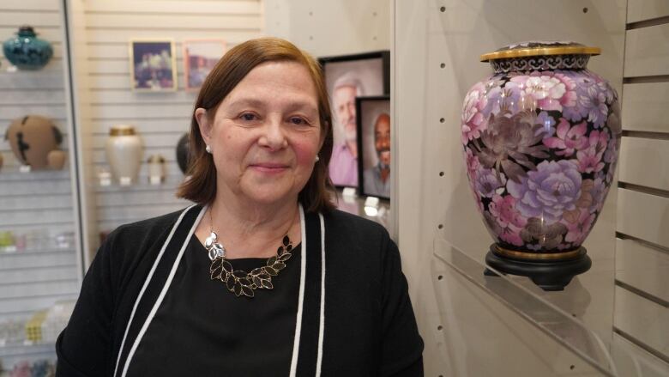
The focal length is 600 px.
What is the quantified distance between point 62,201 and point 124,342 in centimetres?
223

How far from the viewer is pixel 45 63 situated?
3.06 m

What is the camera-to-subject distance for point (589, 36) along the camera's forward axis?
132 centimetres

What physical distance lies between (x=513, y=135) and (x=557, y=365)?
2.39 ft

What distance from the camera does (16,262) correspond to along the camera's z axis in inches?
127

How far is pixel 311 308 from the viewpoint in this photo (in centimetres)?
124

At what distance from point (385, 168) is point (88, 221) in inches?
74.8

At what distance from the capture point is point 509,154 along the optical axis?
0.95 m

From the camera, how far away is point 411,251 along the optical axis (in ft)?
4.47

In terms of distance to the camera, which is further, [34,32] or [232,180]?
[34,32]

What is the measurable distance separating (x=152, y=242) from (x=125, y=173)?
1.90 meters

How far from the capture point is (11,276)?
10.6 ft

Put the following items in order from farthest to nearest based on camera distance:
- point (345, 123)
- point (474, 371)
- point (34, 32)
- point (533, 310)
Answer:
point (34, 32)
point (345, 123)
point (474, 371)
point (533, 310)

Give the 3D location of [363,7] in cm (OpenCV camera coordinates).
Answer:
(9, -58, 191)

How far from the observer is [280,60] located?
1244 millimetres

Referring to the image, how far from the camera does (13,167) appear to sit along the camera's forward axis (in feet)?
10.2

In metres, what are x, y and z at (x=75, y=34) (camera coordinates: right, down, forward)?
(-1.26, -0.74, 2.89)

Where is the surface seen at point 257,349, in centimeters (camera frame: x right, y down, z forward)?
(-15, 32, 119)

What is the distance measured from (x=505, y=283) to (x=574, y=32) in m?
0.62

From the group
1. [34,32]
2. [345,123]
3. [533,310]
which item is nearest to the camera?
[533,310]

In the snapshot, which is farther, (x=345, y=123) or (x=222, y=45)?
(x=222, y=45)

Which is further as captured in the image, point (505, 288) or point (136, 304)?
point (136, 304)

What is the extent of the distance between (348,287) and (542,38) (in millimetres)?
689
